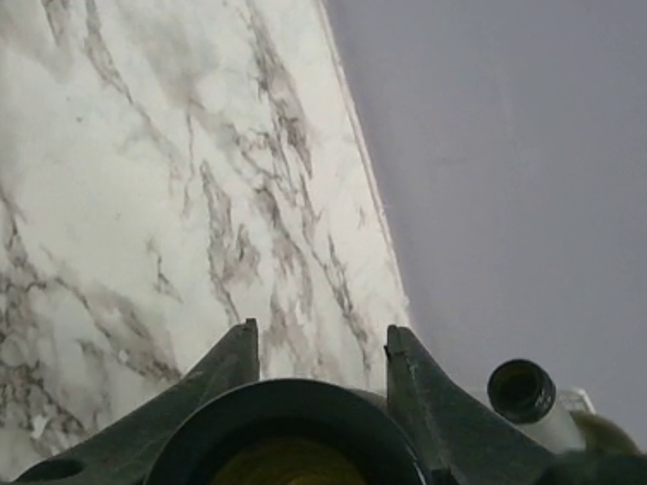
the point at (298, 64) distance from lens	44.0 centimetres.
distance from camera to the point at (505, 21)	43.4 centimetres.
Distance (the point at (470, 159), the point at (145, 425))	42.0 centimetres.
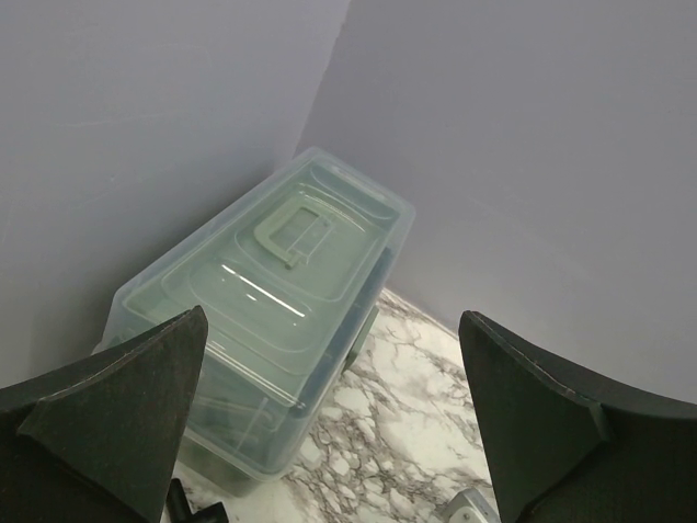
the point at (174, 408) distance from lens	12.3 centimetres.
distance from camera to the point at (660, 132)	54.1 centimetres.
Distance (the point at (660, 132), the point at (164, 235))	63.6 centimetres.
